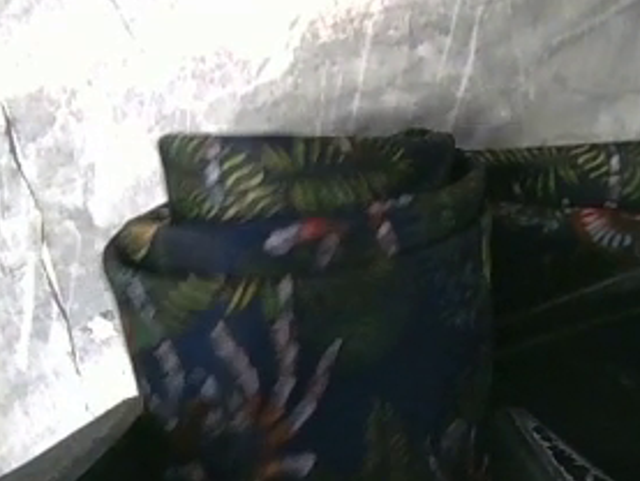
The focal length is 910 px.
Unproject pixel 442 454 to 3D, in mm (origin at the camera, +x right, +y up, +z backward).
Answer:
(19, -32, -134)

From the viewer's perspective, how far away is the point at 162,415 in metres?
0.131

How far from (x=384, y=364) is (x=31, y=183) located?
10.4 cm

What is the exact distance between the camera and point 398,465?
129mm

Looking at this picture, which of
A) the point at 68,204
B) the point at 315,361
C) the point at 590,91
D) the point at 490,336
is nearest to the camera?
the point at 315,361

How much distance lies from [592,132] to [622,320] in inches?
1.89

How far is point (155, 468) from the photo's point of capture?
13.7 cm

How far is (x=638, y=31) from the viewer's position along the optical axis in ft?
0.540

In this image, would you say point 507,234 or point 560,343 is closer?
point 560,343

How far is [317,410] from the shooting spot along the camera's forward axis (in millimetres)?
124

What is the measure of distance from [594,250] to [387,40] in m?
0.056

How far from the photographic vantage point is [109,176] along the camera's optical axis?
193 millimetres

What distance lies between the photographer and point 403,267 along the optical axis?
0.405 ft

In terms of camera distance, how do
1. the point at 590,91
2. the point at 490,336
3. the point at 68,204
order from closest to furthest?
the point at 490,336 < the point at 590,91 < the point at 68,204

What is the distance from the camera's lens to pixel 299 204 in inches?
5.01

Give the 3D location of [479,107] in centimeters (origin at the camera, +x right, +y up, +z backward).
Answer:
(3.0, 2.5, -17.4)

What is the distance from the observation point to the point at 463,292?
0.435ft

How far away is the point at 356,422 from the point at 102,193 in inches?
3.64

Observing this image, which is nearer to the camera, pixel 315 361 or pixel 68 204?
pixel 315 361

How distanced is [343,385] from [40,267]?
10.2cm

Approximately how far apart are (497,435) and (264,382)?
1.73 inches

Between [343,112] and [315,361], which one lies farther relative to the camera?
[343,112]

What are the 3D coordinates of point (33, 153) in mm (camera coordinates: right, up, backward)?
(-60, 18, -195)
